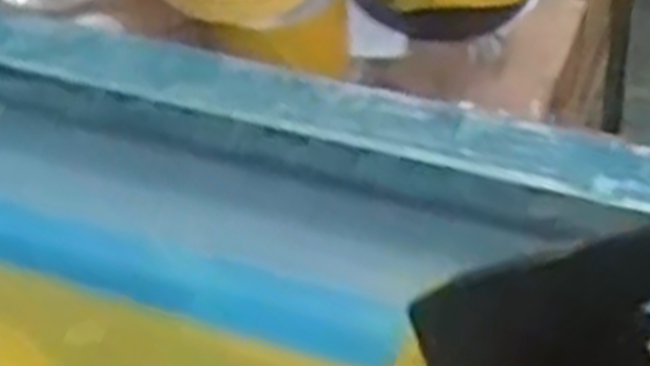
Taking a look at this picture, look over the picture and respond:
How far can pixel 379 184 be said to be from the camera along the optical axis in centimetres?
61.5

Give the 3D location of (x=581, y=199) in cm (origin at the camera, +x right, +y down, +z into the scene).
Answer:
(11.6, 0.8, 58.1)

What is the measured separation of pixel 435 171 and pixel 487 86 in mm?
134

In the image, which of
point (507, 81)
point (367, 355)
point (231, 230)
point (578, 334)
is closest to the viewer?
point (578, 334)

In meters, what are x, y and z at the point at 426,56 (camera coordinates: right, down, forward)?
(0.058, -0.072, 0.736)

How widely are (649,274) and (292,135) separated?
13.30 inches

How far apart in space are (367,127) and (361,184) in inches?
1.08

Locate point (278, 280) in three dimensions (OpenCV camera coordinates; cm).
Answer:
(-2.1, 4.4, 60.1)

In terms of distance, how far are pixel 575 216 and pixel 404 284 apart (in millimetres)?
83

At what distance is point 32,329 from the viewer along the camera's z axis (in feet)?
1.951

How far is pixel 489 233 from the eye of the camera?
0.596m

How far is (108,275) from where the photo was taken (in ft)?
1.991

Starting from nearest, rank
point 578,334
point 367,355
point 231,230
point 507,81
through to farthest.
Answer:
point 578,334 < point 367,355 < point 231,230 < point 507,81

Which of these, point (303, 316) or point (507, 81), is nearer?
point (303, 316)

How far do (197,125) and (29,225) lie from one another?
0.092 meters

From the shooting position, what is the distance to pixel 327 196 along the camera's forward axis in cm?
62.6

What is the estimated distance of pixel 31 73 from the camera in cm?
66.7

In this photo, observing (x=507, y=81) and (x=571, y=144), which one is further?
(x=507, y=81)

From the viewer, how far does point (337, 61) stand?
2.432 feet

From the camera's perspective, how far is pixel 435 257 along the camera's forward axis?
0.591 m

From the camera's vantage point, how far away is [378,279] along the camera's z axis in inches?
23.28

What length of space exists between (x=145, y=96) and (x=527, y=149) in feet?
0.628
